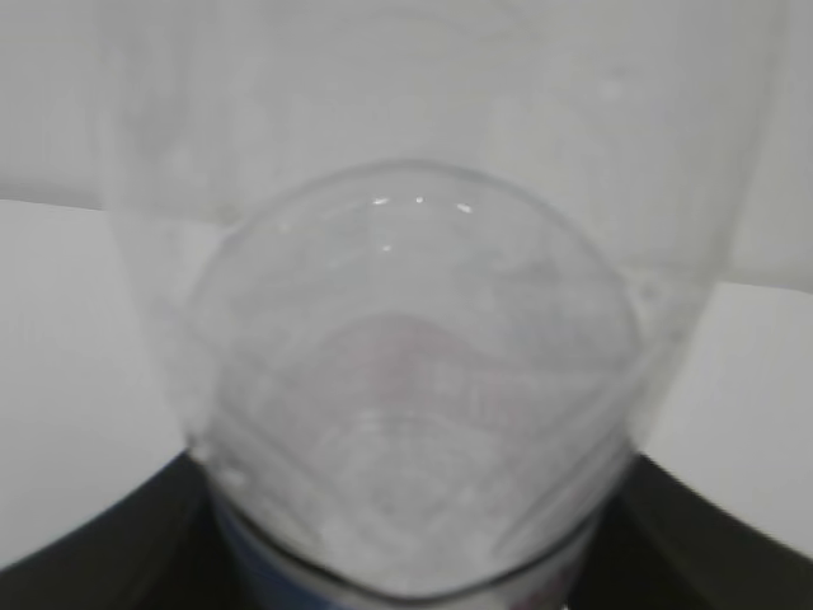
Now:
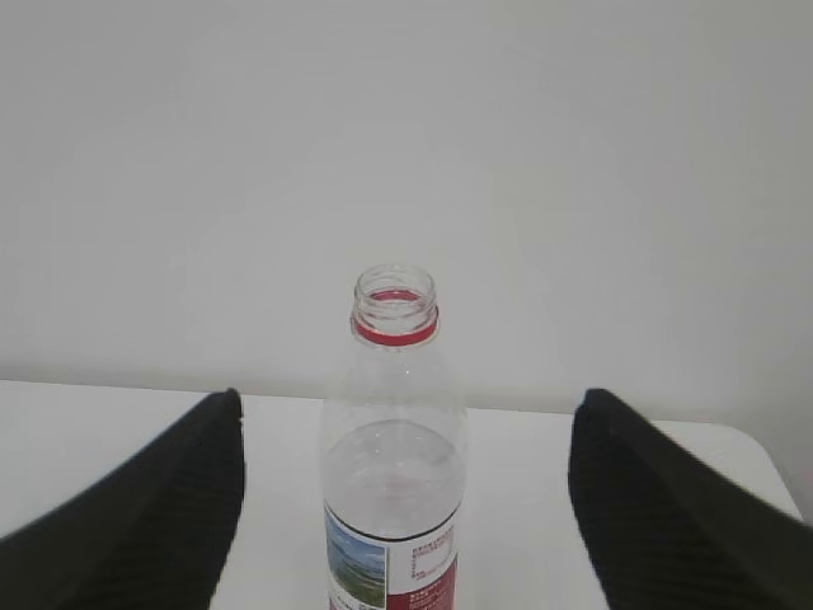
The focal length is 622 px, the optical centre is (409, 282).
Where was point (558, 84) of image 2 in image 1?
out of view
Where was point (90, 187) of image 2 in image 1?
out of view
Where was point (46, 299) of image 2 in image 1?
out of view
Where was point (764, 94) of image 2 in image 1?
out of view
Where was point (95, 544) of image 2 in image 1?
on the gripper
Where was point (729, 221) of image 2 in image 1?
out of view
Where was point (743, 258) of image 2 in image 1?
out of view
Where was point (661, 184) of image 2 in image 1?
out of view
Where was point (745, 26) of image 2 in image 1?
out of view
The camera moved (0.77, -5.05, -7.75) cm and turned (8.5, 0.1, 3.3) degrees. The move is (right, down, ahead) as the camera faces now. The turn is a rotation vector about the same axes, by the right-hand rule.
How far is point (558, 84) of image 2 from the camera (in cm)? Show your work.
Match in image 1: out of view, so can't triangulate
Depth ≈ 35.7 cm
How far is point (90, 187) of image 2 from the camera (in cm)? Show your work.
Match in image 1: out of view, so can't triangulate
Depth ≈ 41.4 cm
